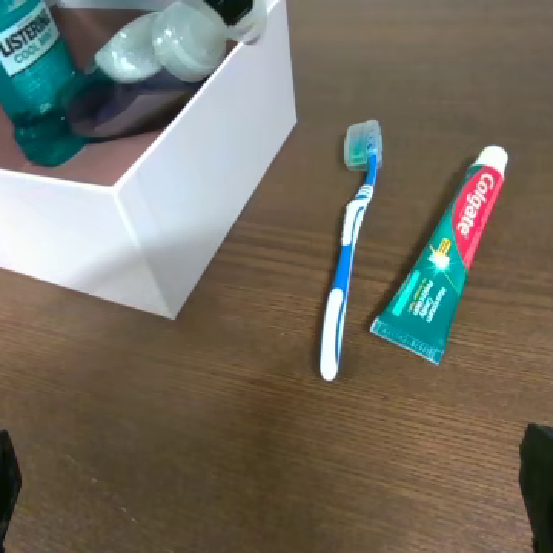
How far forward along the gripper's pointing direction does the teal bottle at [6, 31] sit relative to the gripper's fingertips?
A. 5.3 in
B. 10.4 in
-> B
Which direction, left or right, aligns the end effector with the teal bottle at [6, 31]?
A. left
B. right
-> A
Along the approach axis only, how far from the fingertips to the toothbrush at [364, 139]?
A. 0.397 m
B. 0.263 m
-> B
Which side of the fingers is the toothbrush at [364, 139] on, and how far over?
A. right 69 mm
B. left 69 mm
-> A
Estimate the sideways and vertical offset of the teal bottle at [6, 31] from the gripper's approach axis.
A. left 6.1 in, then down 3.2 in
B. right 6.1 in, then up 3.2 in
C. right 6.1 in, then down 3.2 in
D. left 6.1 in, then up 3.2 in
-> D
